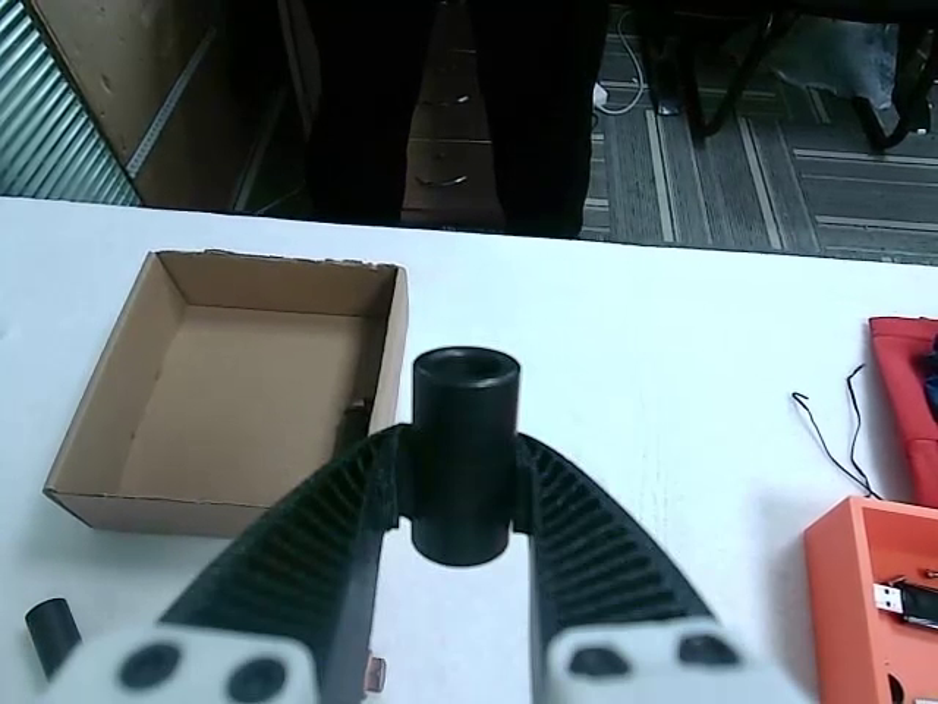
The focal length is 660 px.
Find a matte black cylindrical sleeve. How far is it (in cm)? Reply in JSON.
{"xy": [468, 434], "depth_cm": 13.3}
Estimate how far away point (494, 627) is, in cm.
32.2
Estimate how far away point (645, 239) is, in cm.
133.8
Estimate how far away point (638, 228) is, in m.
1.352
